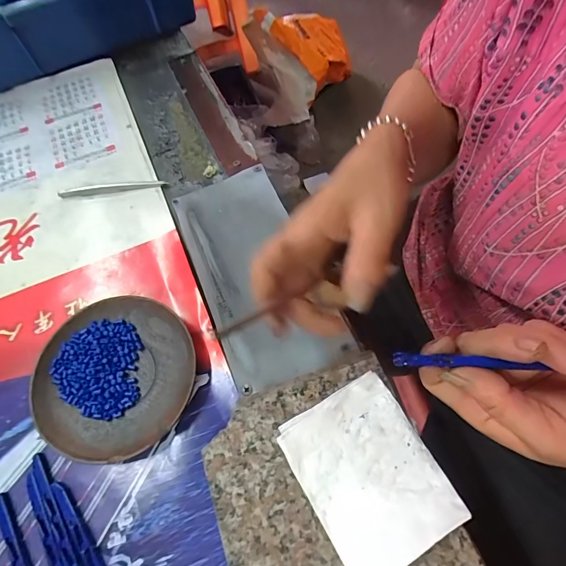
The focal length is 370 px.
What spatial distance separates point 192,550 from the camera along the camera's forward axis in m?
0.23

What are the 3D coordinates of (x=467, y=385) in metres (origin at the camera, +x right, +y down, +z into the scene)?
(0.102, 0.057, 0.202)

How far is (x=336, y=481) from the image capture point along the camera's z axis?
21.8cm

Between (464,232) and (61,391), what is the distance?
34.2 centimetres

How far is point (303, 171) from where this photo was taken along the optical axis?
1.23 metres

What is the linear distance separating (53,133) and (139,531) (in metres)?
0.39

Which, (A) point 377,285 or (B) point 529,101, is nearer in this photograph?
(A) point 377,285

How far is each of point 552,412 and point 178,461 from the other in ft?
0.74

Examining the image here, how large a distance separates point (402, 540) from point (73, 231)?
35.1 cm

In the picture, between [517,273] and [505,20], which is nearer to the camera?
[505,20]

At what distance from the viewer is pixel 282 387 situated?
247 millimetres

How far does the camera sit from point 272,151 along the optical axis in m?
1.12

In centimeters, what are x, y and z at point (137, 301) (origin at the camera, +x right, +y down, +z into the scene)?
(-11.5, 1.5, 28.8)

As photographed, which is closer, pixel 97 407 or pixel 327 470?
pixel 327 470

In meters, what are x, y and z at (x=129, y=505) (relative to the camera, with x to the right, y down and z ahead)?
(-0.101, 0.146, 0.240)

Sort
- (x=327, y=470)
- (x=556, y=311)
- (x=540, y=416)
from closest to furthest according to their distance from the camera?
(x=540, y=416) < (x=327, y=470) < (x=556, y=311)

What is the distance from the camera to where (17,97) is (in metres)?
0.42

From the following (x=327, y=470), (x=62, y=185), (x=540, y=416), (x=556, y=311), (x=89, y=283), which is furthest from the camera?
(x=62, y=185)

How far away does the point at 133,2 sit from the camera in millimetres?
421

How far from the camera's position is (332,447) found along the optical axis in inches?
8.90

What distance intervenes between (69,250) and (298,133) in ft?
3.39

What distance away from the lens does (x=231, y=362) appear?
10.77 inches

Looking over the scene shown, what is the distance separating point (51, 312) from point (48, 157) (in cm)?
17.9
